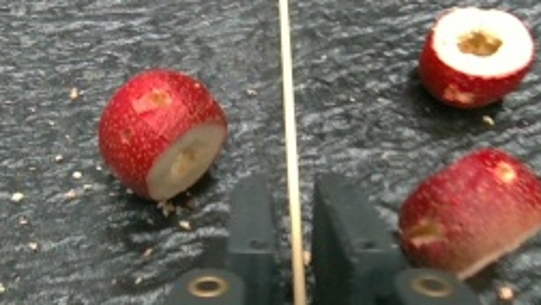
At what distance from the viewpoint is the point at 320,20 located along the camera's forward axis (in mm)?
163

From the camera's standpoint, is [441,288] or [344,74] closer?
[441,288]

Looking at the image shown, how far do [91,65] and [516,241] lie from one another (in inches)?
4.80

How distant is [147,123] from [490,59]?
0.314 ft

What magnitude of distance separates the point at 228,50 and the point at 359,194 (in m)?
0.08

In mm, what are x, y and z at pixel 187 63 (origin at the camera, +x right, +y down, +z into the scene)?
(-26, -28, 148)

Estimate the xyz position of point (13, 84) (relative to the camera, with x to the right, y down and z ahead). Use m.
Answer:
(-0.072, -0.019, 0.128)

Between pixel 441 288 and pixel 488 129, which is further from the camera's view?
pixel 488 129

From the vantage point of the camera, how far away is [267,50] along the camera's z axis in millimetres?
154

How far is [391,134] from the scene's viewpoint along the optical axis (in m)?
0.14

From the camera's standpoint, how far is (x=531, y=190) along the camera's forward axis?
100 millimetres

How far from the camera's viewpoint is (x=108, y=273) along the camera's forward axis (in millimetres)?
106

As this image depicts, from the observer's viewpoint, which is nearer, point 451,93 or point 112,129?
point 112,129

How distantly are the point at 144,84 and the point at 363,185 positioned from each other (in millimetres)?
64

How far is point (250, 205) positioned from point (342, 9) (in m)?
0.10

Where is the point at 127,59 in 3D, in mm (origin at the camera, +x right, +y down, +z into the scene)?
(-44, -29, 144)

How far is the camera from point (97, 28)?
0.15m

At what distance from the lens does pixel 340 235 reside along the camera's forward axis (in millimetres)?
80

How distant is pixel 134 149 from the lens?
10.1 cm

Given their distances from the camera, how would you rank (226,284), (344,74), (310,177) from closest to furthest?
(226,284) < (310,177) < (344,74)

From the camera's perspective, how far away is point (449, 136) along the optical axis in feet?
0.46

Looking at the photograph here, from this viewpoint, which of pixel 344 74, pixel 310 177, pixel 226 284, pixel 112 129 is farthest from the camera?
pixel 344 74
